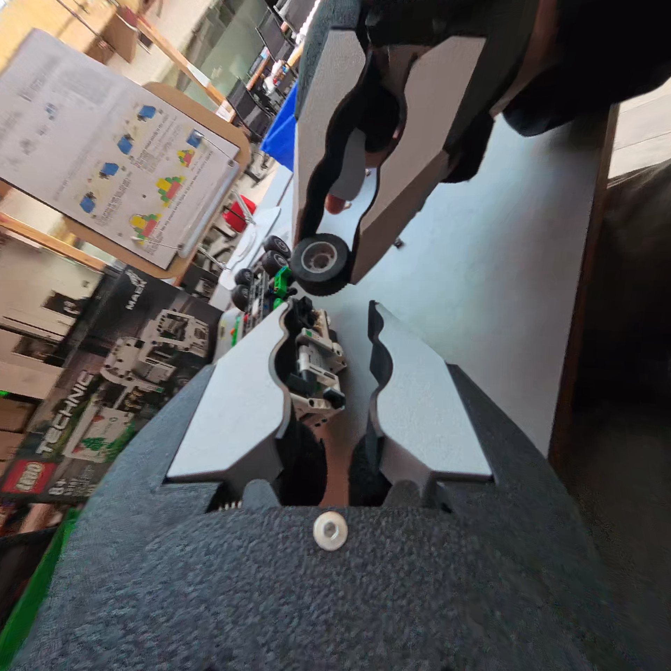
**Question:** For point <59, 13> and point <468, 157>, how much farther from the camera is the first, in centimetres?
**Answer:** 454.9

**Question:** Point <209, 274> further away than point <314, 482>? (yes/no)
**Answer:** yes

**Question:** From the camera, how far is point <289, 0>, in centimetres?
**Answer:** 299.7

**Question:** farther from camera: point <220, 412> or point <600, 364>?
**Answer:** point <600, 364>

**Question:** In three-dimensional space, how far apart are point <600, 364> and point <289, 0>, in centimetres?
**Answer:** 457.7

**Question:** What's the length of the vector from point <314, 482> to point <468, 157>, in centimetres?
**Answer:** 17.1

